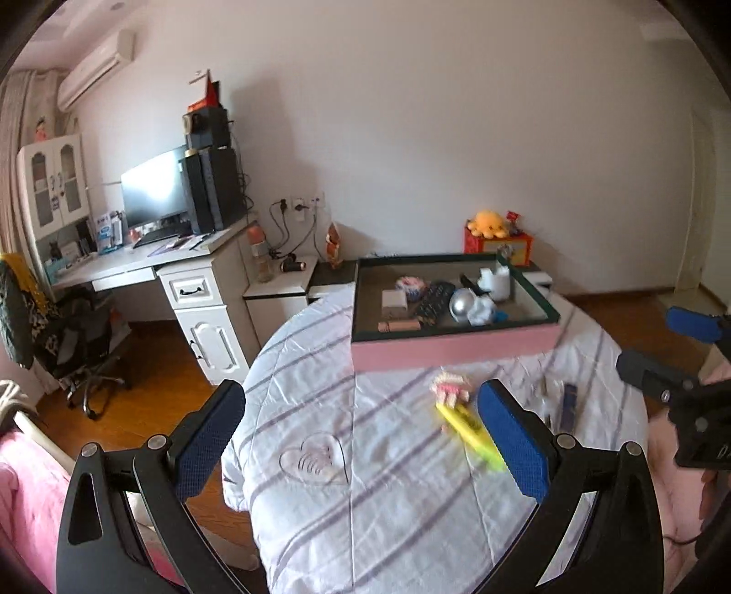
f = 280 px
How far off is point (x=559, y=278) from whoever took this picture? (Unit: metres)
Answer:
1.52 m.
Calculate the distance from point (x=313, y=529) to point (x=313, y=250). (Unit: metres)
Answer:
1.39 m.
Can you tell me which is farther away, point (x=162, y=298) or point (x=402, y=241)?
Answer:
Point (x=162, y=298).
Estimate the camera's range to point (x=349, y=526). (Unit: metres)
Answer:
0.17 m.
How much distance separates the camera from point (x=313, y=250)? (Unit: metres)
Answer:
1.47 m.
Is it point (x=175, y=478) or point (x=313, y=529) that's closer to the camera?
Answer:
Point (x=175, y=478).
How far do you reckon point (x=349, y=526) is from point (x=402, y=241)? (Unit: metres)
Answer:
1.39 m.
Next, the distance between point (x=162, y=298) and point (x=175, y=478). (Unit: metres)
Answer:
2.11 m.
